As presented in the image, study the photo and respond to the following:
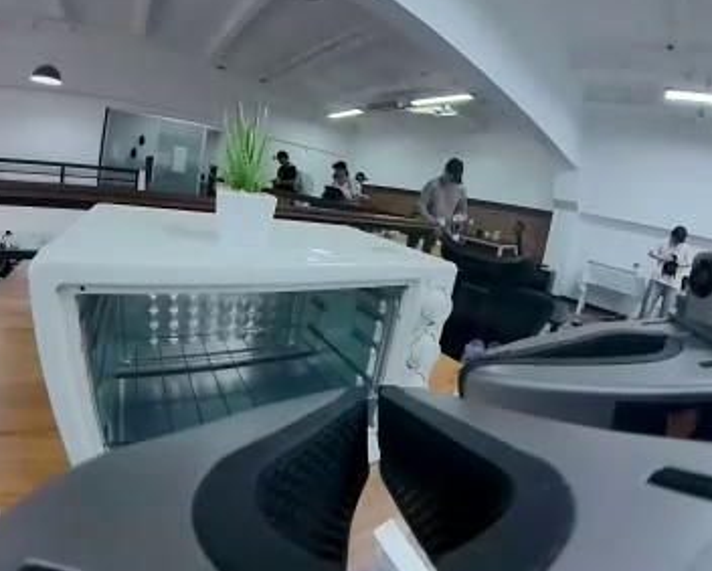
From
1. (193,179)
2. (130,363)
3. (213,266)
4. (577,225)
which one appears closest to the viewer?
(213,266)

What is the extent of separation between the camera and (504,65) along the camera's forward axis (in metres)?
1.89

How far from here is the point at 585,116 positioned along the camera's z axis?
3.41 meters

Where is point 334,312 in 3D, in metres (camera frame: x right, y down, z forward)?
(-0.033, 0.043, 0.479)

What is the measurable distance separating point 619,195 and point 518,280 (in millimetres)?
4163

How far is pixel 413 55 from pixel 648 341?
460.3 cm

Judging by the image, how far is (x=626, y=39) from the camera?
75.22 inches

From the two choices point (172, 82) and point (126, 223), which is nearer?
point (126, 223)

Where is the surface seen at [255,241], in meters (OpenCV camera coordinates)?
(-0.090, -0.038, 0.266)

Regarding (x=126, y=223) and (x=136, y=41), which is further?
(x=136, y=41)

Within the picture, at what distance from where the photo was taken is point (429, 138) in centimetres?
499.5

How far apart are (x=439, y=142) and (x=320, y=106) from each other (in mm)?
2413

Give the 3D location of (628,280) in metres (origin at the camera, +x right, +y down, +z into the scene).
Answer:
(3.829, 0.050, 3.460)

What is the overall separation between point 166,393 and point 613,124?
5391 mm

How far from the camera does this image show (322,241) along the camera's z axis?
1.190 feet

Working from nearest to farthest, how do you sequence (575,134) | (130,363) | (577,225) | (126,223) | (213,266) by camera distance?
(213,266) < (126,223) < (130,363) < (575,134) < (577,225)

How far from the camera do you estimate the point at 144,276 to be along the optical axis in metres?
0.18

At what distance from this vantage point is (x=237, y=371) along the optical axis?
1.577 feet

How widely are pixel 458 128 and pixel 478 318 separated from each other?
15.774 ft

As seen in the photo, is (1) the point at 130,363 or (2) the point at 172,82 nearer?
(1) the point at 130,363

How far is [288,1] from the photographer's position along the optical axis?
2.62 metres

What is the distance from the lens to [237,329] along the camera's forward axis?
1.682ft

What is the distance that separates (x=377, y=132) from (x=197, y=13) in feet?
11.97
